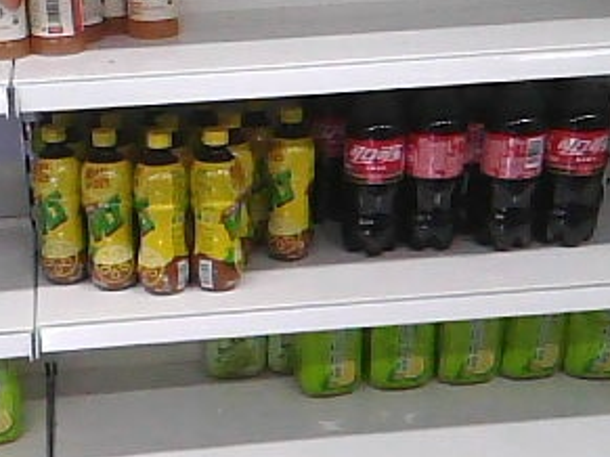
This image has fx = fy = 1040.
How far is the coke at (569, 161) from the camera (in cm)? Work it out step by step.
Real span ~ 7.7 cm
Endpoints: (546, 157), (604, 167)
Span in pixels = sqrt((604 - 546)**2 + (167 - 157)**2) = 59 px
Distance from the camera = focal length * real span / span in pixels = 1040 * 7.7 / 59 = 135.7 cm
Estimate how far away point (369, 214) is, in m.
1.37
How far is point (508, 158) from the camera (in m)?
1.33
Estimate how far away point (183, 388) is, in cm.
159.0
